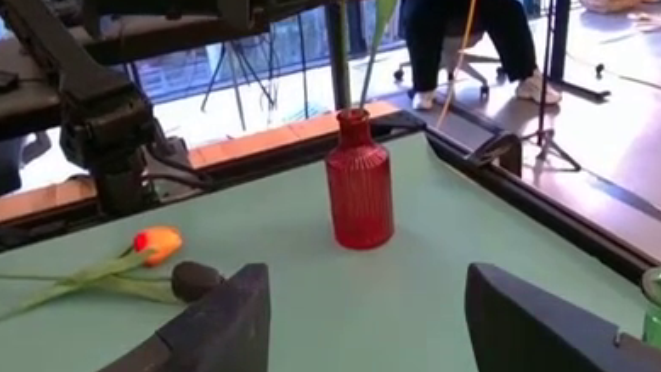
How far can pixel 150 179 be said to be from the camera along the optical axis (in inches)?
23.41

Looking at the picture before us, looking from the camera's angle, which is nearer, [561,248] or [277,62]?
[561,248]

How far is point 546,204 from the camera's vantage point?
1.774 feet

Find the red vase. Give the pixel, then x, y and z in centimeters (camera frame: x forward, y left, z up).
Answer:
[359, 184], at (49.4, -2.6, 0.1)

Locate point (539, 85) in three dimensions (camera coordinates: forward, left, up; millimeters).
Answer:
(3022, -1146, 549)

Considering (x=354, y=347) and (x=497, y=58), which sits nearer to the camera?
(x=354, y=347)

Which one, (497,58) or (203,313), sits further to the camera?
(497,58)

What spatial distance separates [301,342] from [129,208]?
27.8 cm

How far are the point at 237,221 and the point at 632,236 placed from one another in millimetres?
1744

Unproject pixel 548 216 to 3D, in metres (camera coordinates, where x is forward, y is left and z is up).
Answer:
(0.527, -0.208, -0.029)

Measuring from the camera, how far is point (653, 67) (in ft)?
10.833

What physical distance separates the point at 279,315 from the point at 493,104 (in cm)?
279.0

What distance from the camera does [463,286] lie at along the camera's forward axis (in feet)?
1.519

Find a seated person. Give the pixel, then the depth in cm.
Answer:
[505,36], 281.8 cm

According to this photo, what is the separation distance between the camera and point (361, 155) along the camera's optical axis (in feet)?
1.613

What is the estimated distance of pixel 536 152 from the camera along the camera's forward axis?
2.546m

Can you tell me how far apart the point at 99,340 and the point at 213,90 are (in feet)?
10.464

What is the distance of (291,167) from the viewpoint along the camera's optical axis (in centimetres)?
68.2

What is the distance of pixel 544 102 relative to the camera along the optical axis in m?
2.732
